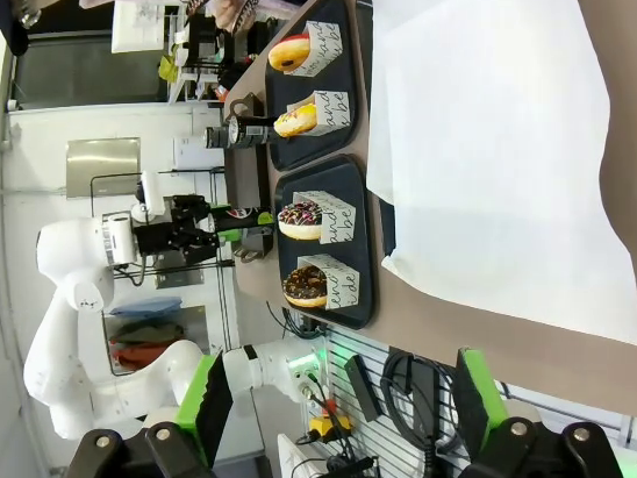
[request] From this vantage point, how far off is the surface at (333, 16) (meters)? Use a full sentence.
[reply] The range from the camera to the surface at (333, 16) is 0.61 m.
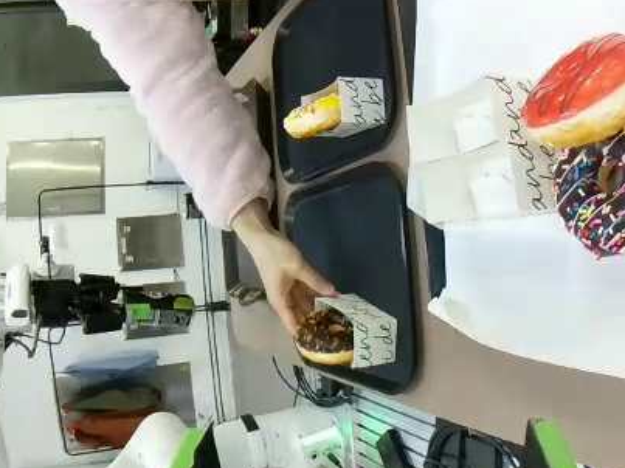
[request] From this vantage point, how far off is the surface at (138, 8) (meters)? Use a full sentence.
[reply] The range from the camera to the surface at (138, 8) is 0.69 m.
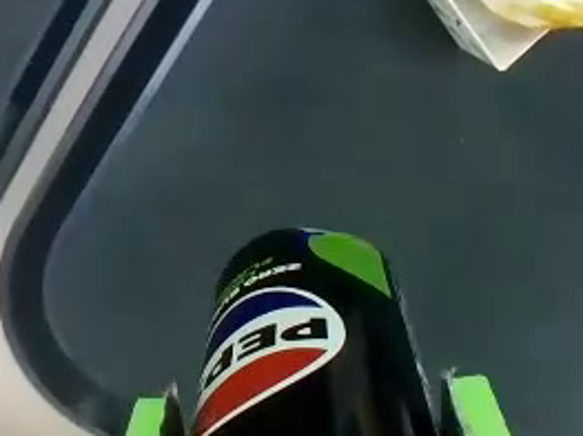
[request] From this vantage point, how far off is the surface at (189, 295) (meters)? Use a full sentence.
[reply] The range from the camera to the surface at (189, 295) is 0.28 m.
